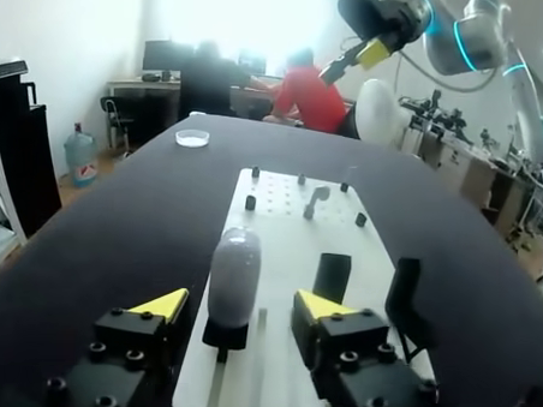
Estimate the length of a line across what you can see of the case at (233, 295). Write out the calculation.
Physical size ~ 2.2 cm
Opposite edges: (208, 291), (255, 299)
Size in pixels = sqrt((255 - 208)**2 + (299 - 291)**2) = 48 px
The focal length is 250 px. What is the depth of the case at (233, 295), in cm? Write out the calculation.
Depth = focal length * physical size / size in pixels = 250 * 2.2 / 48 = 11.5 cm
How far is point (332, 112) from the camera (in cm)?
151.9
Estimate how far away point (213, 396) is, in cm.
9.5
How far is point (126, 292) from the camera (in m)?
0.15
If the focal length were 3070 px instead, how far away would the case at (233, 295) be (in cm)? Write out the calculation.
Depth = focal length * physical size / size in pixels = 3070 * 2.2 / 48 = 140.7 cm
